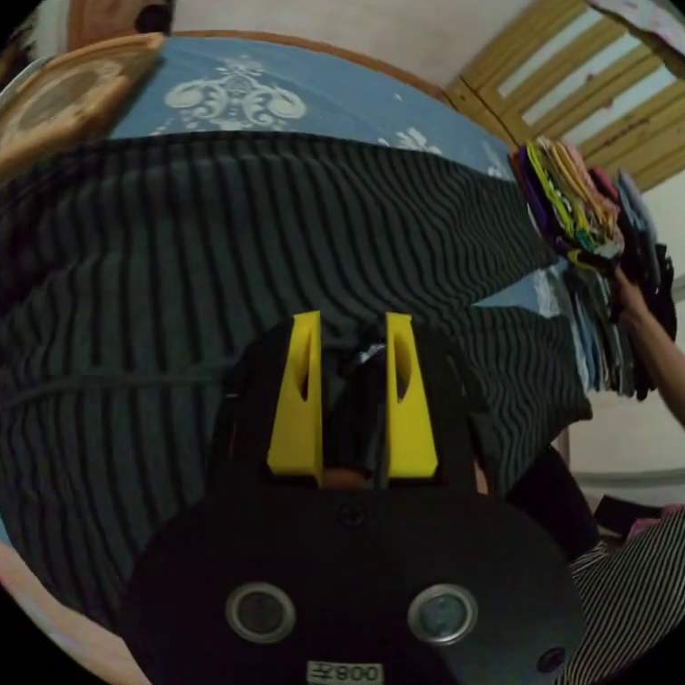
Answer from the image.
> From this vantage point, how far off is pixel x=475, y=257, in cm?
41cm
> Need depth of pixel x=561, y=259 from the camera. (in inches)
27in
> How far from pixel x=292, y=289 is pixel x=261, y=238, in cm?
7cm
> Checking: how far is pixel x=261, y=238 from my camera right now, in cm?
26cm
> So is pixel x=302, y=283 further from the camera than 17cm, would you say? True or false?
true
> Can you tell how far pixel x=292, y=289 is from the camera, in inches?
10in
